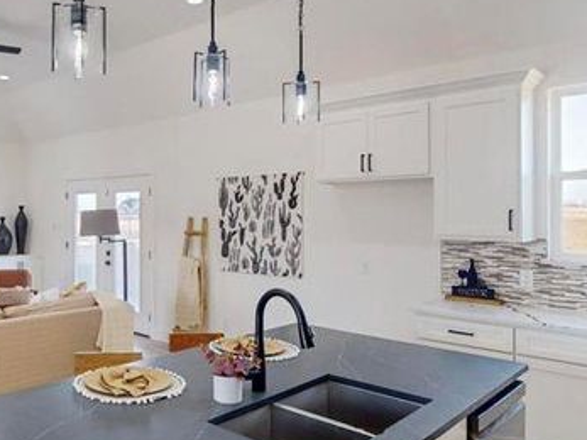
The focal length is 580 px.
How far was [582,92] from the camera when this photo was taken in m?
4.04

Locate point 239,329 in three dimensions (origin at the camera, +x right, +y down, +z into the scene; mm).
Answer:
(-607, 1149, 6103)

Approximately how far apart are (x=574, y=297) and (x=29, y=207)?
7.80m

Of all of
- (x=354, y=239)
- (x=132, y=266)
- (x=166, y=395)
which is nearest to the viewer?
(x=166, y=395)

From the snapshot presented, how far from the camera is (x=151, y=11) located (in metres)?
4.63

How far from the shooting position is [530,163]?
4.01m

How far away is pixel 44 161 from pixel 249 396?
302 inches

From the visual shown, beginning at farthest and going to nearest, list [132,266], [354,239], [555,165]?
[132,266]
[354,239]
[555,165]

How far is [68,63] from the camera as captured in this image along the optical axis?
2055 mm

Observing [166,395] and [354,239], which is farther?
[354,239]

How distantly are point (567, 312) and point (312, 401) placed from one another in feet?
7.98

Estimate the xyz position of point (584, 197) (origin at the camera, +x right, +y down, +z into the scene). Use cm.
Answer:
(194, -16, 407)

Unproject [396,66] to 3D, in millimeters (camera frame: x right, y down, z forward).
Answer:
(797, -1229, 4700)

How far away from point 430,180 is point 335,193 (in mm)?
937

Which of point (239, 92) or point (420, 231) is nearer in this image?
point (420, 231)

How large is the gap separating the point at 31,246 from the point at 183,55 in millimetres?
4897

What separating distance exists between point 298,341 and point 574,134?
2.53 metres

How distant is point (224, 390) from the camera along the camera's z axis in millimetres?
1891

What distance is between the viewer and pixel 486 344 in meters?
3.78

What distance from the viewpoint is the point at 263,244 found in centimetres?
576

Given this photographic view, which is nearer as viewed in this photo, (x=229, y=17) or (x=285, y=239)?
(x=229, y=17)

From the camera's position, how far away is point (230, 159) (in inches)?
238

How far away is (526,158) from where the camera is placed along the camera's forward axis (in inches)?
156
